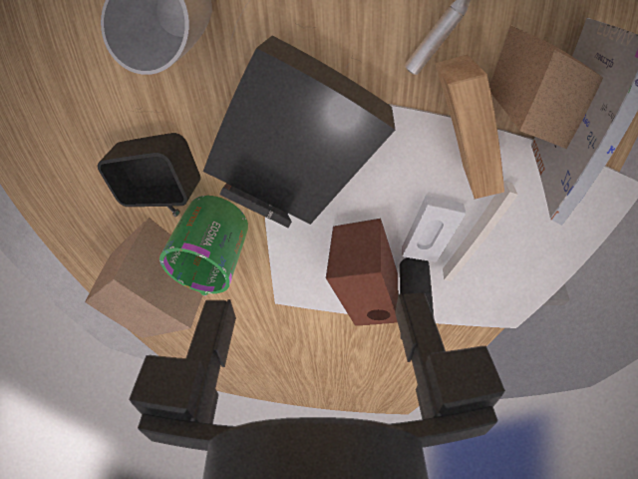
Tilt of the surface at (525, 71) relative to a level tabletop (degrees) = 90
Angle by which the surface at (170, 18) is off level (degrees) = 0
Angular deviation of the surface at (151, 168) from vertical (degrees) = 90
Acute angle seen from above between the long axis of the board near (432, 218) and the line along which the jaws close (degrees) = 82
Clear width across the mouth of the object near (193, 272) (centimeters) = 6
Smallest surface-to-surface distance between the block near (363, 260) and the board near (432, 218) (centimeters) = 1
